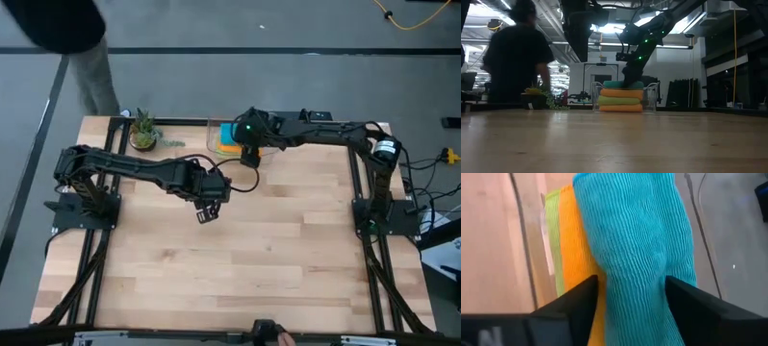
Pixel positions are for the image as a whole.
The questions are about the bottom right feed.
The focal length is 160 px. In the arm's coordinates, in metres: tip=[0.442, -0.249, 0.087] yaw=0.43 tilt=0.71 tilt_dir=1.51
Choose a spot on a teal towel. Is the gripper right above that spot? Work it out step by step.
Teal towel: at (628, 240)
Where the gripper would land: (629, 286)
Offset right in the picture ≈ -0.012 m
Offset up in the picture ≈ 0.023 m
Picture right, in the arm's axes = (cos(yaw), sin(yaw)) = (cos(0.43), sin(0.43)) = (0.909, 0.417)
Picture up, in the arm's axes = (-sin(yaw), cos(yaw)) = (-0.417, 0.909)
Move = offset right × picture right + offset up × picture up = -0.012 × (0.909, 0.417) + 0.023 × (-0.417, 0.909) = (-0.020, 0.016) m
Goal = tip + move = (0.442, -0.249) + (-0.020, 0.016) = (0.422, -0.233) m
Distance to move = √((-0.020)² + 0.016²) = 0.026 m
Lined up (within 0.02 m)? 0.026 ≥ 0.02, so no
